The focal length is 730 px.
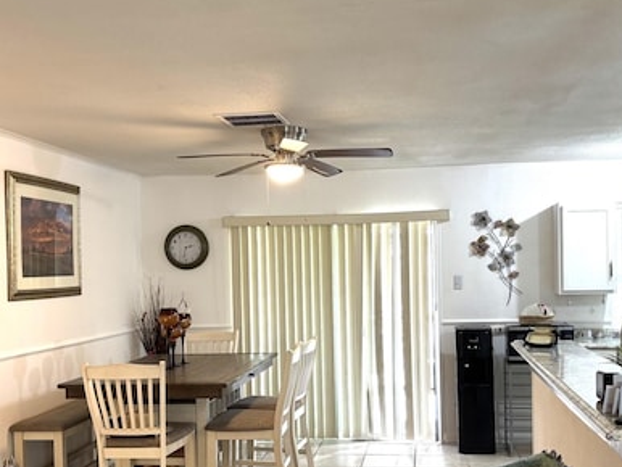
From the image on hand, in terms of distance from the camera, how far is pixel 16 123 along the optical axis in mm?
4069

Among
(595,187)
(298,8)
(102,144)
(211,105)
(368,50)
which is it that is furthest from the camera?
(595,187)

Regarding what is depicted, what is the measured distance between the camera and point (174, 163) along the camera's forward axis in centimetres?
560

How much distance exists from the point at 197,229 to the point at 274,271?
2.47ft

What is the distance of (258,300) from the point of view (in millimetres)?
6177

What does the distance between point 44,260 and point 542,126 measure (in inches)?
124

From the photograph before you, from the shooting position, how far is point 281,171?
401 centimetres

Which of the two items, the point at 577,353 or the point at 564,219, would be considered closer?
the point at 577,353

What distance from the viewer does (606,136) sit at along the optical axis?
15.4ft

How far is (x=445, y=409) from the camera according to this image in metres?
5.90

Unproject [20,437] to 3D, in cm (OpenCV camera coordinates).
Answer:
(-165, 116, 415)

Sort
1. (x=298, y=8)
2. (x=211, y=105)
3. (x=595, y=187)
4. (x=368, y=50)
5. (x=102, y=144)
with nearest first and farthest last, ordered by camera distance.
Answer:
(x=298, y=8), (x=368, y=50), (x=211, y=105), (x=102, y=144), (x=595, y=187)

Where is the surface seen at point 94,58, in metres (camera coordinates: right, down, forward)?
(-0.82, -0.66, 2.86)

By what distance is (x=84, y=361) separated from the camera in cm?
513

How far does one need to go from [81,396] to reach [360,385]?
2.67 m

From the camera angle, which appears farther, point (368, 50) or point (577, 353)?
point (577, 353)

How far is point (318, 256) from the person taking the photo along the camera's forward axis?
241 inches

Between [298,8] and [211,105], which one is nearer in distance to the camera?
[298,8]

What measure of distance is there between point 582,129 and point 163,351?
11.1 feet

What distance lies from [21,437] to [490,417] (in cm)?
331

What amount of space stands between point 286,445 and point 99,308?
1.89m

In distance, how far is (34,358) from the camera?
452cm

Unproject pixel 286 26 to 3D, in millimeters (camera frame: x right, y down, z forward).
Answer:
(-83, -694, 2536)
